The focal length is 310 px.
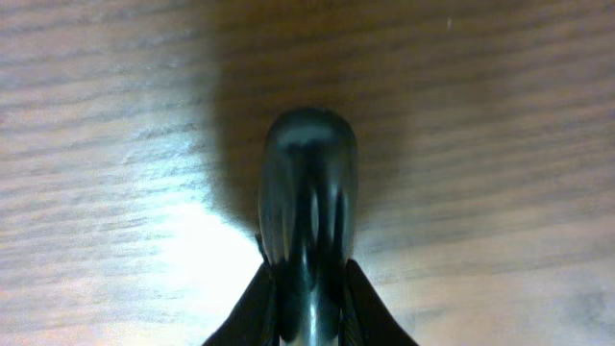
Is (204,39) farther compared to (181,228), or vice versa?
(181,228)

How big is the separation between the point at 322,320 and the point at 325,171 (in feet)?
0.13

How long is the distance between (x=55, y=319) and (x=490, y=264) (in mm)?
149

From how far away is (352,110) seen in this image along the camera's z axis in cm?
7.8

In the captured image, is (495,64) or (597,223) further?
(597,223)

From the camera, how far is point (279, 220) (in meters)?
0.08

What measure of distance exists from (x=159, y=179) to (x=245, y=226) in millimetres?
27

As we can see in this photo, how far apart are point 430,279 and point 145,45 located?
106mm

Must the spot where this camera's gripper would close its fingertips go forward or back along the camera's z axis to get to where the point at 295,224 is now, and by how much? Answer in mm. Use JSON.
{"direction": "back", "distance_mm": 18}

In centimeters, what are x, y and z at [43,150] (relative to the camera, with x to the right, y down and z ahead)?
(-6.8, -0.5, 8.0)

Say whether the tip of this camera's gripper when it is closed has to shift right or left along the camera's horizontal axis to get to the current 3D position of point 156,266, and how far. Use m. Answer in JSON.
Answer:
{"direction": "left", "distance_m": 0.047}

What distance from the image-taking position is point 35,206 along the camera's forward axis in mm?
87

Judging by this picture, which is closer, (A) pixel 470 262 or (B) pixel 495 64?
(B) pixel 495 64

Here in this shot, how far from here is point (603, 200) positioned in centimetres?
9.2

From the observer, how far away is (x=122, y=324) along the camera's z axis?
10.9 centimetres

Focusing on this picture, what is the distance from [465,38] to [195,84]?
6.4 cm

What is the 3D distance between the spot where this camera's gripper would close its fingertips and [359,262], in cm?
1.9

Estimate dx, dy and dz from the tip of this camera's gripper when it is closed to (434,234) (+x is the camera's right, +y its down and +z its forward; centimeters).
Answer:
(4.0, -1.5, 0.1)

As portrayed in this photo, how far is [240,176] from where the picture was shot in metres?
0.09

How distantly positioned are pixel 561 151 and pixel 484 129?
2.4 cm

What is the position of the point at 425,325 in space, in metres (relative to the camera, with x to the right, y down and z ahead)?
(0.044, 0.056, 0.114)

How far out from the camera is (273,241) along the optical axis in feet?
0.27

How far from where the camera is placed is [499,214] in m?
0.09

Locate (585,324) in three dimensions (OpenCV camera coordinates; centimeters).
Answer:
(10.5, 5.7, 11.6)

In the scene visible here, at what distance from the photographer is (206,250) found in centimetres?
9.6
